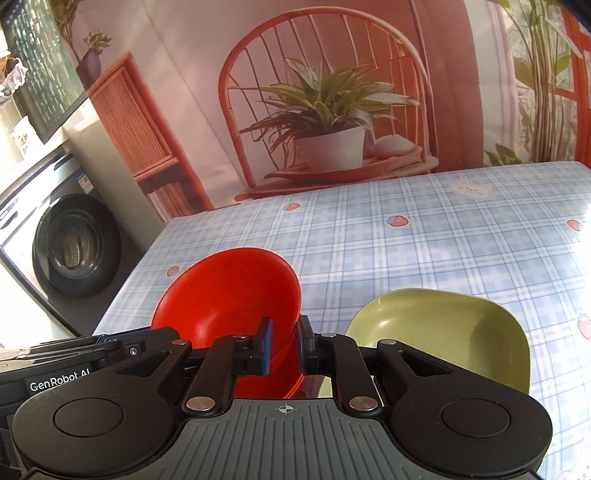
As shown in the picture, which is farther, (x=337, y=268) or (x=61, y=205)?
(x=61, y=205)

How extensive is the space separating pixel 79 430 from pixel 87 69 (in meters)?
0.820

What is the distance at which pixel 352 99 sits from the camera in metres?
0.465

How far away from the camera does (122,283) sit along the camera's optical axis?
4.437 ft

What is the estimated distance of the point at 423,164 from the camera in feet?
1.756

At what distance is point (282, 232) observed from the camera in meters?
0.438

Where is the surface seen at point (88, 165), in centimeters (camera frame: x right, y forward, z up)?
(-103.7, 115.9, 49.1)

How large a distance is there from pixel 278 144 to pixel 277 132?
0.101 ft

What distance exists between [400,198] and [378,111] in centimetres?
21.1

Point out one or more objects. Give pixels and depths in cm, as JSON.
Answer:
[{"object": "green plate", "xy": [443, 332], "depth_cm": 20.7}, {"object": "washing machine", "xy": [70, 243], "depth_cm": 117.8}]

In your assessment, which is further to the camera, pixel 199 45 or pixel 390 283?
pixel 199 45

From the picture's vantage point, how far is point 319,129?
525mm

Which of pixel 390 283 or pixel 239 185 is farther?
pixel 239 185

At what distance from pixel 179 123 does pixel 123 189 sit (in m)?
0.891

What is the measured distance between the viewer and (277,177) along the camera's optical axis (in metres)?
0.630

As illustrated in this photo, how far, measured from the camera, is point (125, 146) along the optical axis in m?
0.618

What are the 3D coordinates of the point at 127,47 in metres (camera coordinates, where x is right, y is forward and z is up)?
(-0.355, 0.419, 0.481)

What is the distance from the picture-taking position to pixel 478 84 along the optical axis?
1.209ft
